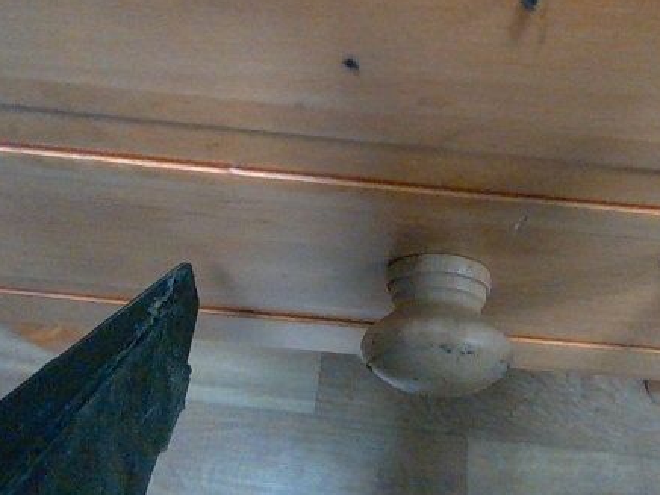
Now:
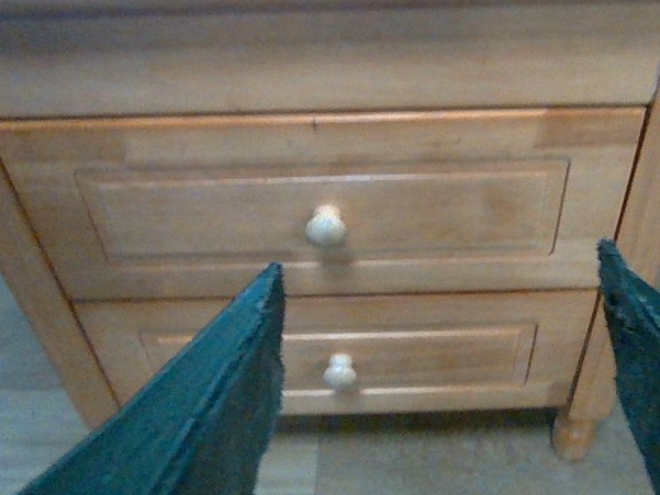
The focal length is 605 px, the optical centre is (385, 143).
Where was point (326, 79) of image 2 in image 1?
out of view
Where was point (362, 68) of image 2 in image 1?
out of view
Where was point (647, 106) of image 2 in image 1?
out of view
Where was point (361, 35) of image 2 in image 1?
out of view
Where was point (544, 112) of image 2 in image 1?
out of view
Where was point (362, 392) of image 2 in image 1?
hidden
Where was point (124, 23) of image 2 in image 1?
out of view
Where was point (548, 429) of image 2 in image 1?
hidden
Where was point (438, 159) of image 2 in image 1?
out of view
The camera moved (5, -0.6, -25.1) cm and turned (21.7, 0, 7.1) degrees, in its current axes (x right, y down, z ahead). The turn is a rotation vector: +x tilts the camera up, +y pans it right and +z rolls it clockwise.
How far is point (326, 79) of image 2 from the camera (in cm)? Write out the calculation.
Same point in image 1: out of view, so can't triangulate
Depth by eye ≈ 31.8 cm
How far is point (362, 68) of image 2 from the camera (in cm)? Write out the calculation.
Same point in image 1: out of view, so can't triangulate
Depth by eye ≈ 31.4 cm
